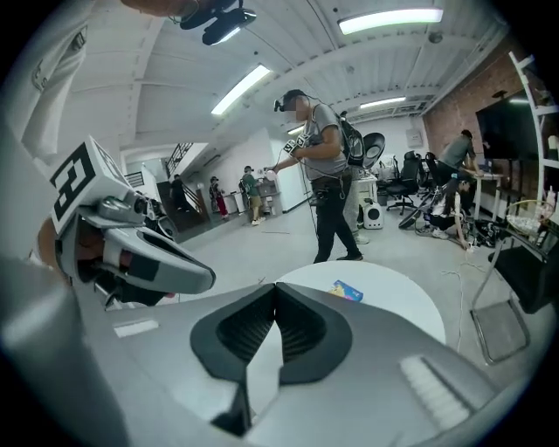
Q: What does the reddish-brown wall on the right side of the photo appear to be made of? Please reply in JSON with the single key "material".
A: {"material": "brick"}
Q: Between the small pack near x=348, y=290 and the surface at x=250, y=131, how far is it, in feet?
A: 15 ft
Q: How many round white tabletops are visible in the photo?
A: One round white tabletop.
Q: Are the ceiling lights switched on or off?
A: The ceiling lights are switched on.
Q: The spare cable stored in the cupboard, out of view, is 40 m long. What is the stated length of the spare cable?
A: 40 m
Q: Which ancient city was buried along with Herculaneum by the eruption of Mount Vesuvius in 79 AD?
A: Pompeii
